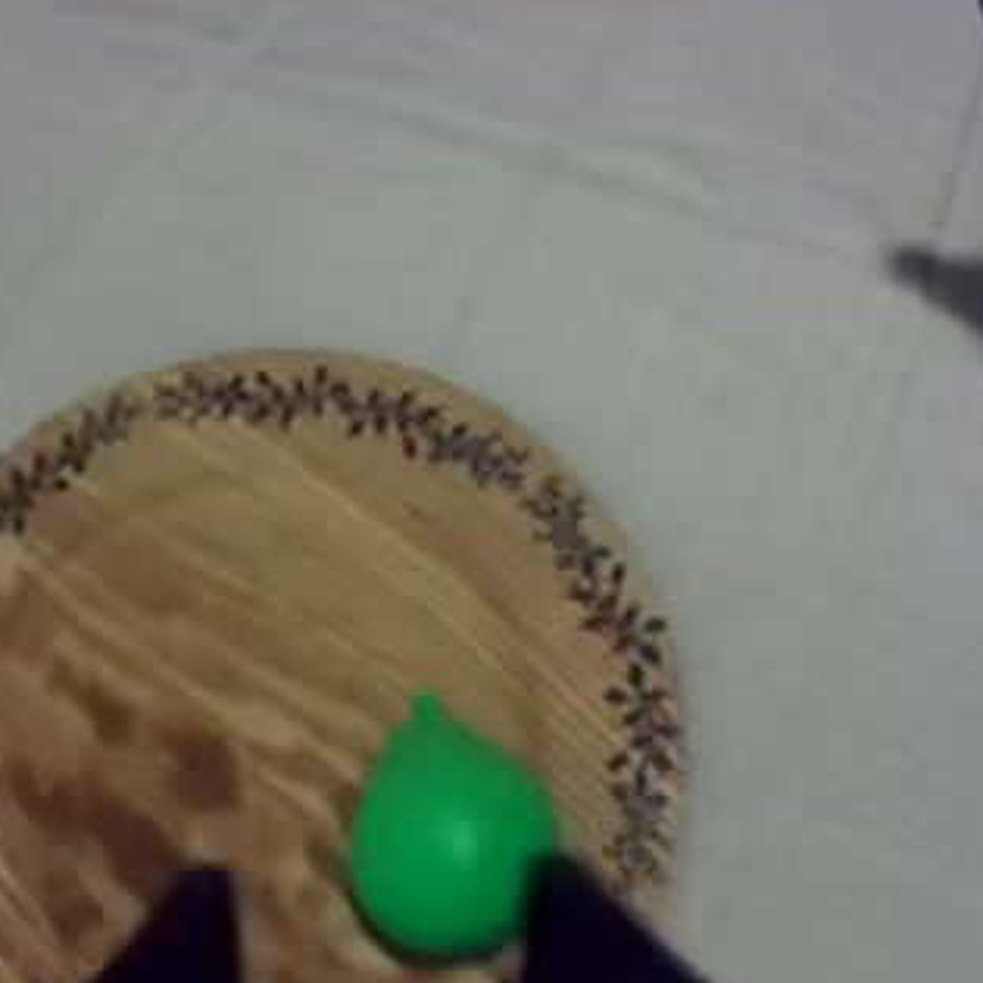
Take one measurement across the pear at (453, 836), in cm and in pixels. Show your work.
Real size ~ 8.2 cm
Edge pixels: (403, 958), (492, 742)
Apparent size = sqrt((492 - 403)**2 + (958 - 742)**2) = 234 px
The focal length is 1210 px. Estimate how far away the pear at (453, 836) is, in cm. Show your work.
Depth = focal length * real size / apparent size = 1210 * 8.2 / 234 = 42.4 cm
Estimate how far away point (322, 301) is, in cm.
52.2
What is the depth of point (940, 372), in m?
0.439
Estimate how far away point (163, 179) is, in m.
0.570
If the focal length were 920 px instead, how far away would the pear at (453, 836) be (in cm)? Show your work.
Depth = focal length * real size / apparent size = 920 * 8.2 / 234 = 32.2 cm
